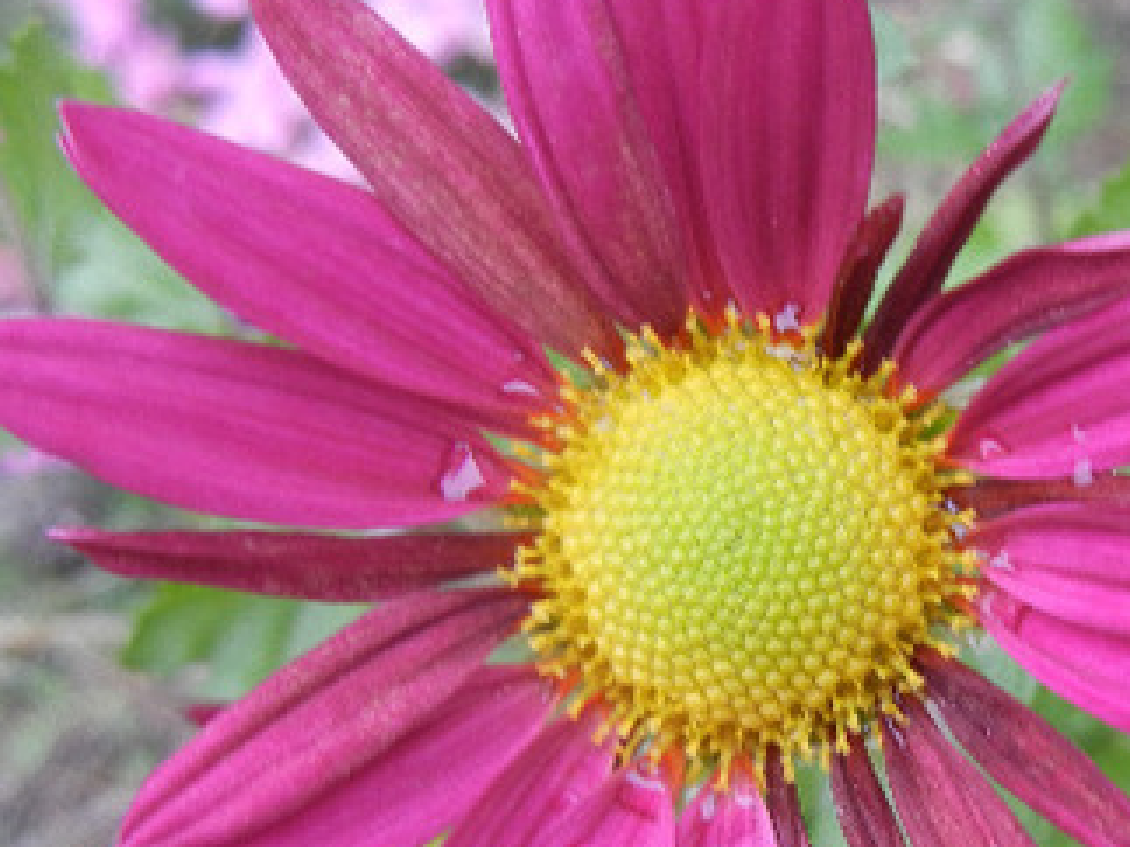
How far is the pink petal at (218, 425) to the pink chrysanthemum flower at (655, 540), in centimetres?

about 1.9 cm

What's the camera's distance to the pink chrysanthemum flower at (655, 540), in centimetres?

about 10.7 cm

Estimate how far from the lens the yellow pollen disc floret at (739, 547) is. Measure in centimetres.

about 10.6 cm

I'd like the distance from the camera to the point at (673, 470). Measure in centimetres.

about 10.7 cm

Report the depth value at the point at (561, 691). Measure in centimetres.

about 11.2 cm

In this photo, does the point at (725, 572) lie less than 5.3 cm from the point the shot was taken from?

no

